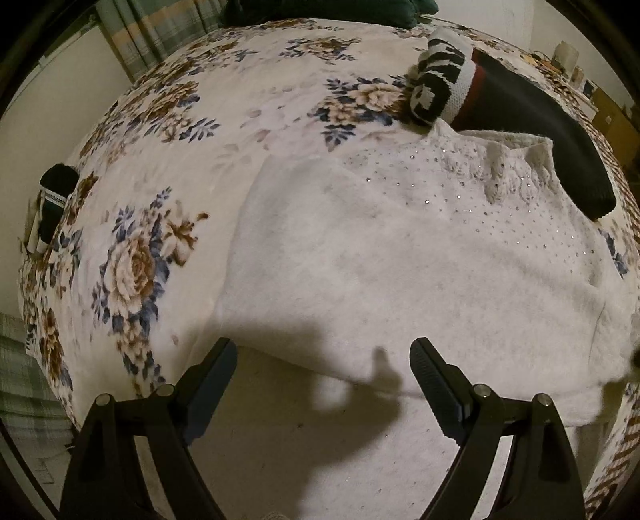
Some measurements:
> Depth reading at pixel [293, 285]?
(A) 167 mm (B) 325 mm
A
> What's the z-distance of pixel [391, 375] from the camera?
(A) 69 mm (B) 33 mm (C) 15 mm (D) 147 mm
D
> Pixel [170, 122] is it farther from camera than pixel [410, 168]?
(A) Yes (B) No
A
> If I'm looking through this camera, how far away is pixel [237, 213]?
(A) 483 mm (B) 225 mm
B
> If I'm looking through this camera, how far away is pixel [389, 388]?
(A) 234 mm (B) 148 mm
B
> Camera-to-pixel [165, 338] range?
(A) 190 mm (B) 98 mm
A
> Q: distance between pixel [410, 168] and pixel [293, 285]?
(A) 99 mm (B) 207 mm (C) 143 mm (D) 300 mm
C
